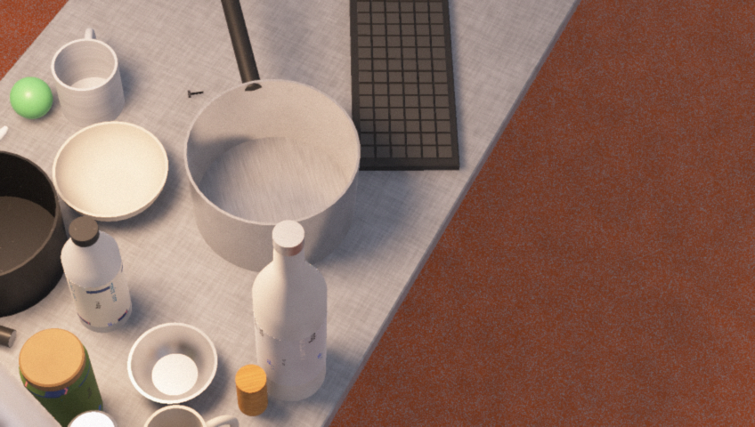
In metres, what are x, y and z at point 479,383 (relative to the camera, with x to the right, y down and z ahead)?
(0.174, 0.292, 2.443)

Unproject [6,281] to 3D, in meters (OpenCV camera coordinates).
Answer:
(-0.405, 0.074, 1.560)

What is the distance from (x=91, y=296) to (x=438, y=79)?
533 millimetres

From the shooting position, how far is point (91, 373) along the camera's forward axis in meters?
1.482

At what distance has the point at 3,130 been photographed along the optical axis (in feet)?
5.731

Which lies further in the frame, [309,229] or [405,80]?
[405,80]

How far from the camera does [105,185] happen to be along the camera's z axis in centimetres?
171.7

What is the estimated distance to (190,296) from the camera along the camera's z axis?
1.648m

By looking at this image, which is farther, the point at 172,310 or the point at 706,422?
the point at 706,422

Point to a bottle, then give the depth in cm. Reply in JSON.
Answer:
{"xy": [290, 318], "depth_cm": 142.1}

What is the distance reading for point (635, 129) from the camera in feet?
8.973

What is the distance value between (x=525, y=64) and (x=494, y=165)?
84.3 cm

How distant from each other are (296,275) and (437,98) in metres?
0.474

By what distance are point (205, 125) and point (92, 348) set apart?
0.288m

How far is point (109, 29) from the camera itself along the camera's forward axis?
184.6 centimetres

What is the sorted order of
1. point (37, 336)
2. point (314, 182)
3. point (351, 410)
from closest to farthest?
1. point (37, 336)
2. point (314, 182)
3. point (351, 410)

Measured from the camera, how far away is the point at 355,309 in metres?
1.648

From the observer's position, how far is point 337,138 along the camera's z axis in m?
1.705
